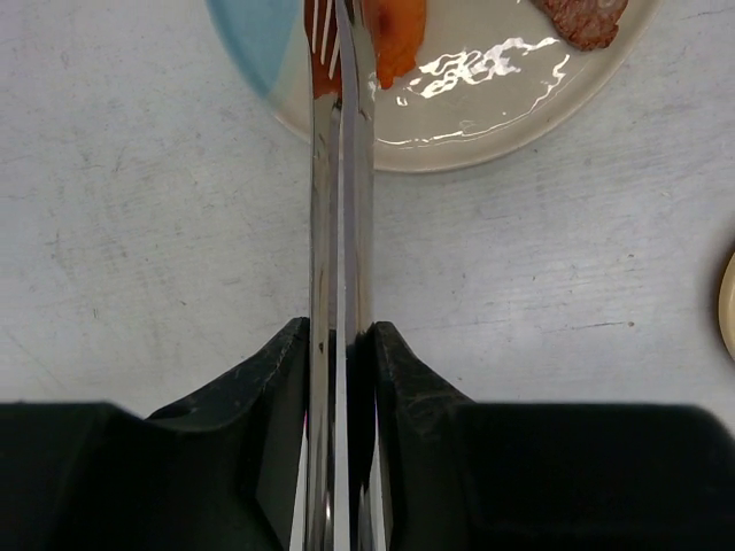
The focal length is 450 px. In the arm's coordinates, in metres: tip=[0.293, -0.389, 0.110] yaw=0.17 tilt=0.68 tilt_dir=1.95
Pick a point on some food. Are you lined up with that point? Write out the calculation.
Food: at (586, 23)
Spot straight below the gripper: (382, 270)
Gap right in the image ~ 0.087 m
Gap up in the image ~ 0.111 m
Image right, in the arm's axes = (cos(yaw), sin(yaw)) = (cos(0.17), sin(0.17)) = (0.986, 0.169)
Image up, in the arm's axes = (-sin(yaw), cos(yaw)) = (-0.169, 0.986)
Move = gap right * image right + gap up * image up = 0.087 * (0.986, 0.169) + 0.111 * (-0.169, 0.986) = (0.067, 0.124) m
New position = tip + move = (0.293, -0.389) + (0.067, 0.124) = (0.360, -0.265) m
Distance to move = sqrt(0.067**2 + 0.124**2) = 0.141 m
Lined up (within 0.02 m)? 0.141 >= 0.02, so no
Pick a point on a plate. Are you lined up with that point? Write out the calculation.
Plate: at (496, 80)
Spot straight below the gripper: (382, 270)
Gap right in the image ~ 0.054 m
Gap up in the image ~ 0.091 m
Image right, in the arm's axes = (cos(yaw), sin(yaw)) = (cos(0.17), sin(0.17)) = (0.986, 0.169)
Image up, in the arm's axes = (-sin(yaw), cos(yaw)) = (-0.169, 0.986)
Move = gap right * image right + gap up * image up = 0.054 * (0.986, 0.169) + 0.091 * (-0.169, 0.986) = (0.038, 0.099) m
New position = tip + move = (0.293, -0.389) + (0.038, 0.099) = (0.331, -0.290) m
Distance to move = sqrt(0.038**2 + 0.099**2) = 0.106 m
Lined up (within 0.02 m)? 0.106 >= 0.02, so no
